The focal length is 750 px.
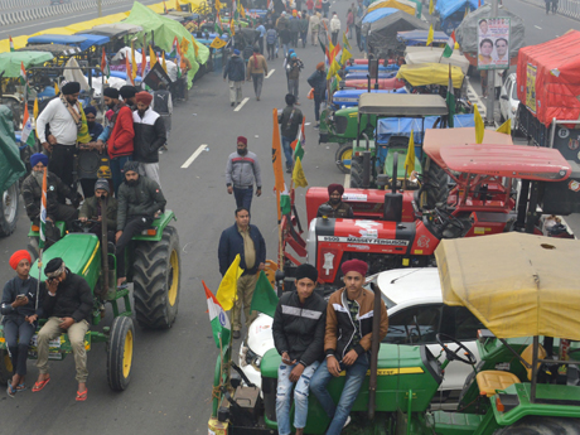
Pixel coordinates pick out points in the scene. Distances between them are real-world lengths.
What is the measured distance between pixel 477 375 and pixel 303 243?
210 inches

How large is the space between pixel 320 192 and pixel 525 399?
6324 millimetres

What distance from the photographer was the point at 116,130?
9595mm

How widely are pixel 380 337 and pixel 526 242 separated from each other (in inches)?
50.2

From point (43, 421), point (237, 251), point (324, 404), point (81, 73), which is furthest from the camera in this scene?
point (81, 73)

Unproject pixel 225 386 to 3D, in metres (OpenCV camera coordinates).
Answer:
(-0.52, 1.35, 6.02)

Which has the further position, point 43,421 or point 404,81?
point 404,81

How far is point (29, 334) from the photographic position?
7198 mm

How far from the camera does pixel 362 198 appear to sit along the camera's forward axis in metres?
10.9

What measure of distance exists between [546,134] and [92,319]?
33.4 feet

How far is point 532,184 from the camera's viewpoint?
28.6 feet

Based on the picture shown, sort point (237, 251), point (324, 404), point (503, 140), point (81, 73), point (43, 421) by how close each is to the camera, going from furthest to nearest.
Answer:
point (81, 73), point (503, 140), point (237, 251), point (43, 421), point (324, 404)

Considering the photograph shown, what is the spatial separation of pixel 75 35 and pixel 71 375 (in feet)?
57.6

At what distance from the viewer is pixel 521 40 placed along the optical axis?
1100 inches

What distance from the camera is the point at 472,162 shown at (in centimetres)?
878

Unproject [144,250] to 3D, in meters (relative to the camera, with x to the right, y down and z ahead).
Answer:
(-1.67, 0.38, 8.64)

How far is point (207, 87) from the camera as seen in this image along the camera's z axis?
27886 millimetres

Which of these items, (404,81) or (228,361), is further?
(404,81)

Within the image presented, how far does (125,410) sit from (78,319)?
104cm

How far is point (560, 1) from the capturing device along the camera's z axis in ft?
196

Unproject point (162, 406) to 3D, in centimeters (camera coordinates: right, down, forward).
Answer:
(-129, 191, 759)

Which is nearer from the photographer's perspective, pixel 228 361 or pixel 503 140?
pixel 228 361

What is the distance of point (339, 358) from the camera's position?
579 cm
